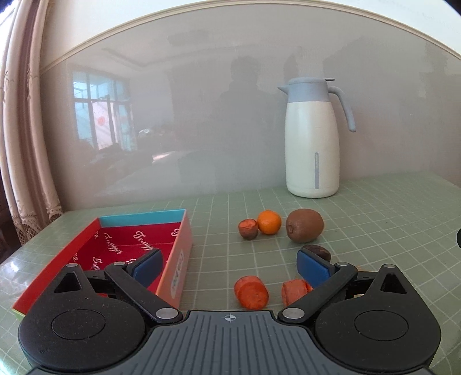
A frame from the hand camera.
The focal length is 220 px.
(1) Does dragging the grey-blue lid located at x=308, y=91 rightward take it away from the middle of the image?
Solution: yes
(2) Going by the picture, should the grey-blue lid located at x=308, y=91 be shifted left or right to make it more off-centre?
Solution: right
